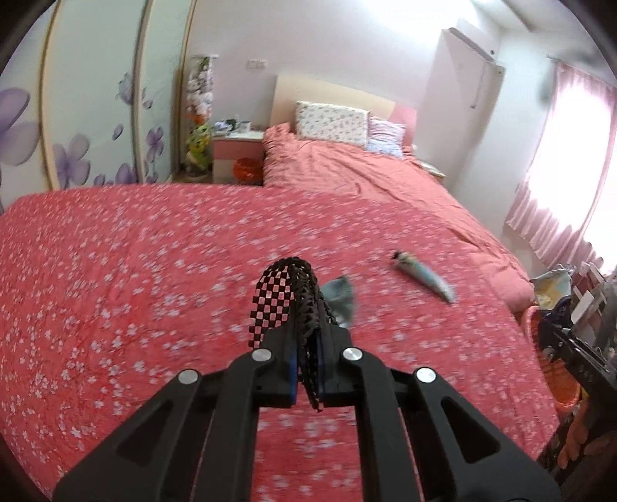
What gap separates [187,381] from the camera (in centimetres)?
6.1

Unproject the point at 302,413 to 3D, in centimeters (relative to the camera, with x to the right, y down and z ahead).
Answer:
(-0.4, 13.1, 16.2)

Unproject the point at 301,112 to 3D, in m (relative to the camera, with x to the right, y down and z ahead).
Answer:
(-0.045, -1.166, 1.720)

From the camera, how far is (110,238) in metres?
0.256

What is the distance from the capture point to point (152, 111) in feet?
3.759

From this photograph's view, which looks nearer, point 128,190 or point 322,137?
point 128,190

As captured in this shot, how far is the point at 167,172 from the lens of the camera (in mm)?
1708

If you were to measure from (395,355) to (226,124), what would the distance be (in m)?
2.063

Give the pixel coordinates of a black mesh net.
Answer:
[285,297]

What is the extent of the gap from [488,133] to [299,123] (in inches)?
96.44

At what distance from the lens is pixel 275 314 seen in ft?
0.482

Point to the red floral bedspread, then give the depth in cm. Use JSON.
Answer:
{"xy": [116, 278], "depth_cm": 21.4}

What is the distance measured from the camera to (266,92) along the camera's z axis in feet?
5.714

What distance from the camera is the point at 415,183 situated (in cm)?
155.1

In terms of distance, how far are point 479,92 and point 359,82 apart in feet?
5.671

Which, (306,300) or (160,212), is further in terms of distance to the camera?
(160,212)

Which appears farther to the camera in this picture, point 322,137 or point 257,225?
point 322,137

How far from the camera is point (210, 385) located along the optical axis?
67mm

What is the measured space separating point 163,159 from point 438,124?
2.871 meters
